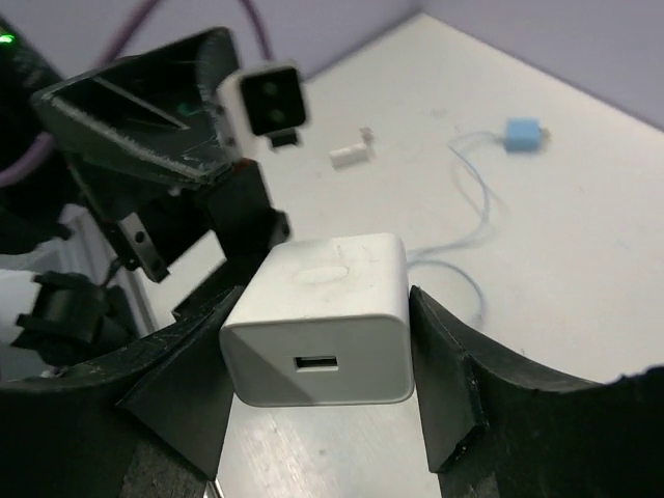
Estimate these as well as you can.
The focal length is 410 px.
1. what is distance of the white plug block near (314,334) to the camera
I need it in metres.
approx. 0.108 meters
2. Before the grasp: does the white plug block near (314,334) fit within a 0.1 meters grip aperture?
yes
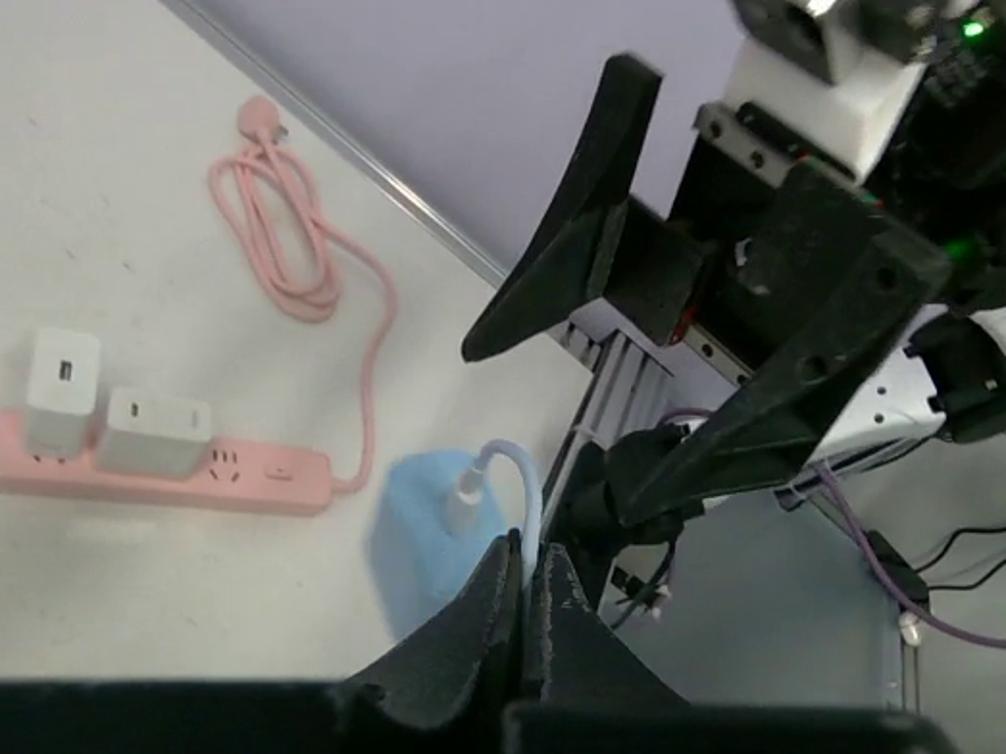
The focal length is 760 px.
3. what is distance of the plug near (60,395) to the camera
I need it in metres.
approx. 0.404 meters
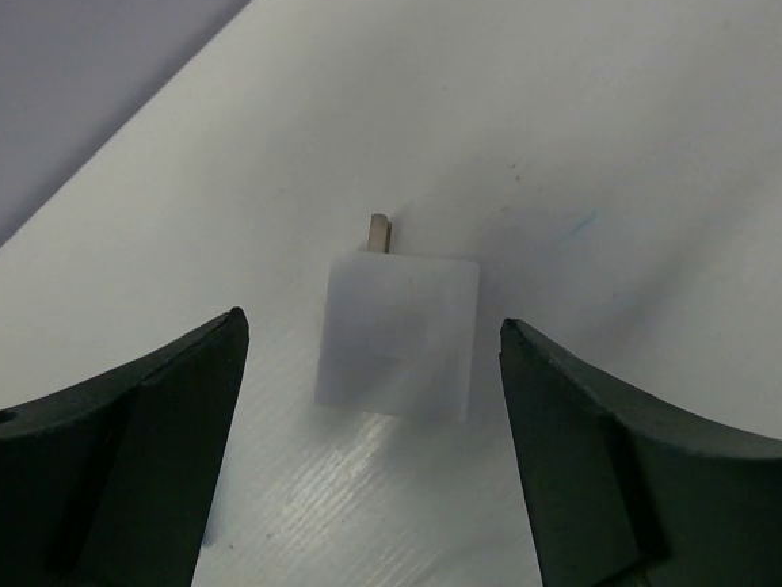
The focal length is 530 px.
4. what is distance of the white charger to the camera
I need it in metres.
approx. 0.212 meters
